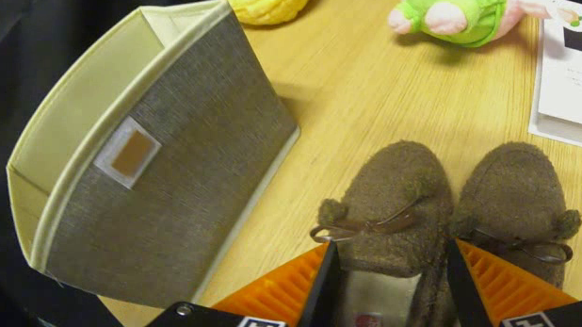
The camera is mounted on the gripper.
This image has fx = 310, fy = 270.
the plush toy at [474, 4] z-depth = 0.20 m
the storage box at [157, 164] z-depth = 0.18 m
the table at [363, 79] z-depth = 0.33 m
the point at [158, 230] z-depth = 0.20 m
